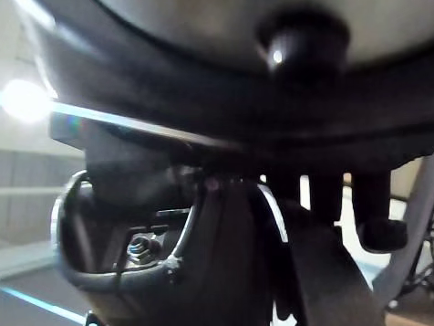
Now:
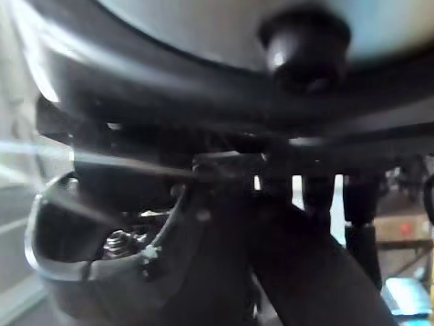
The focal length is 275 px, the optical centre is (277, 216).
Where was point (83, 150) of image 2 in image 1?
moved
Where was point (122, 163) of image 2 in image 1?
moved
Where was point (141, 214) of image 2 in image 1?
moved
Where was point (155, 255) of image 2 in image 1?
moved
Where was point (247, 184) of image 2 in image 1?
moved
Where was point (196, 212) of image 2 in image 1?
on the gripper
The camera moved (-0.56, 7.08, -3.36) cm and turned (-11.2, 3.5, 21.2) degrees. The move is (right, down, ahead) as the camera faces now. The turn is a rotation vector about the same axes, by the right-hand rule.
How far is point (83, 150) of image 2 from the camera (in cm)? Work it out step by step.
Match in image 1: it moved, so can't triangulate
Depth ≈ 6.1 cm
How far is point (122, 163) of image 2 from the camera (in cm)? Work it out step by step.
Match in image 1: it moved, so can't triangulate
Depth ≈ 6.1 cm
